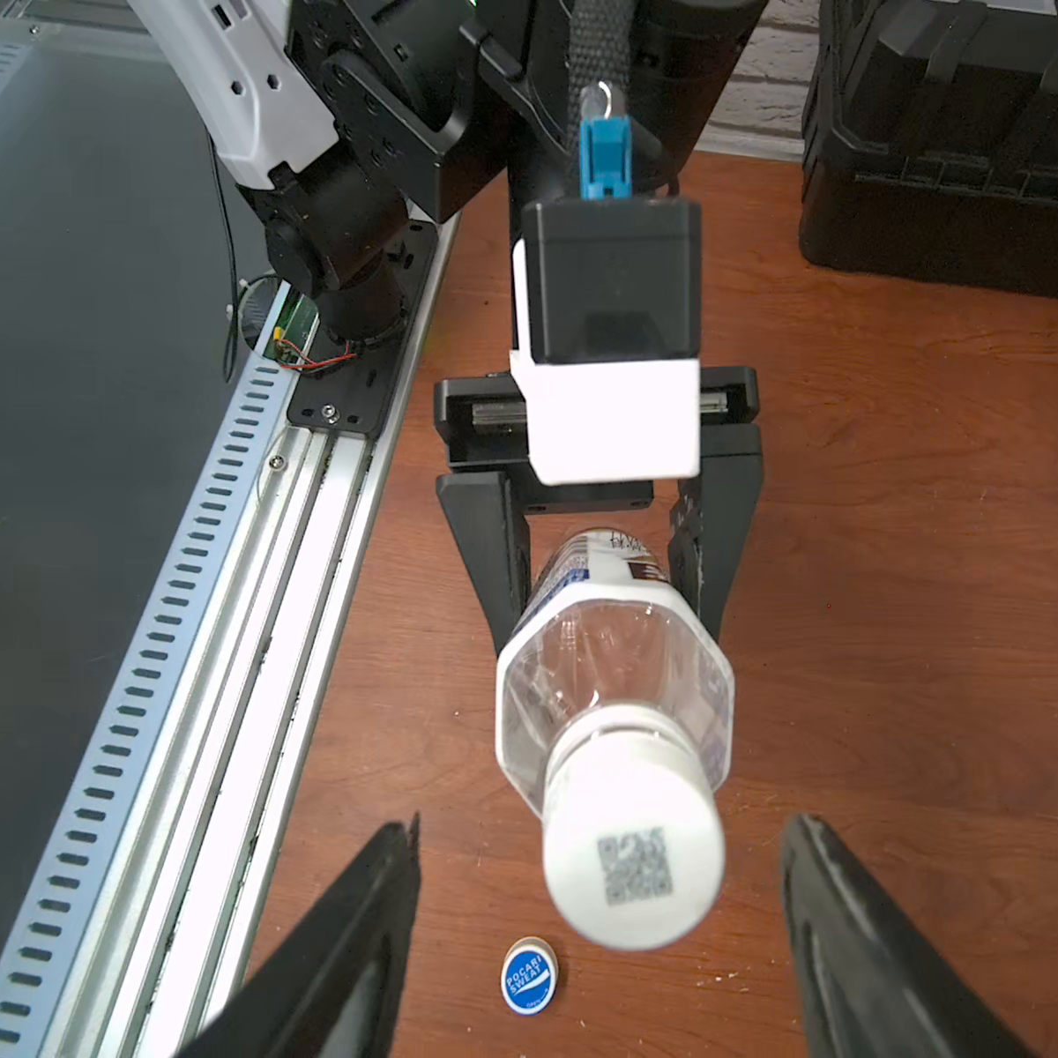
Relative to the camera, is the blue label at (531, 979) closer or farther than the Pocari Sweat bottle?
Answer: farther
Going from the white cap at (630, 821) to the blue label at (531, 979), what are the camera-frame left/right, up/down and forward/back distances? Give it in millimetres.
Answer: left 44 millimeters, down 195 millimeters, forward 239 millimeters
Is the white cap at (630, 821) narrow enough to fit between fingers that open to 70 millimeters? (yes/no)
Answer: yes
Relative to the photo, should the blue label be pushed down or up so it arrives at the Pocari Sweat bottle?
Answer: up
